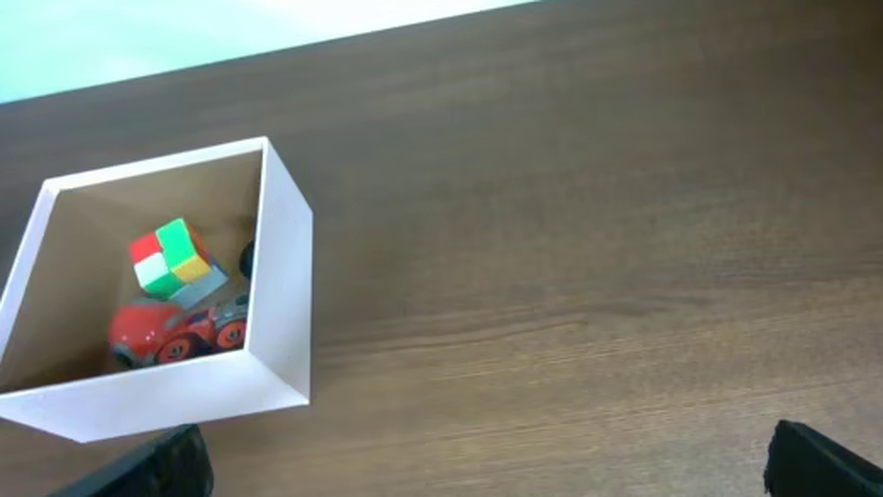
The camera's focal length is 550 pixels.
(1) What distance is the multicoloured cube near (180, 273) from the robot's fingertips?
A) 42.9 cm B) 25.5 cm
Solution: A
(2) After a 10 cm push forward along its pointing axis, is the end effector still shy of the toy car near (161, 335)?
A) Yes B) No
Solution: A
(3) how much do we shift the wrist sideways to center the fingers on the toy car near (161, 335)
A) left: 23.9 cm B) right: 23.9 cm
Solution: A
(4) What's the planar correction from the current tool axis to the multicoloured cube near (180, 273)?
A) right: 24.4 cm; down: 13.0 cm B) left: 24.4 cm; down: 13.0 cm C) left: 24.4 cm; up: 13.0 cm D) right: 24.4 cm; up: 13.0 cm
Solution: B
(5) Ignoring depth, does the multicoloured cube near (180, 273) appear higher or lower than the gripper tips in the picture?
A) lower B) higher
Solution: B
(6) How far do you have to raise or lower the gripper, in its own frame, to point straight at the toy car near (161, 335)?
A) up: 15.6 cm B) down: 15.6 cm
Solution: B
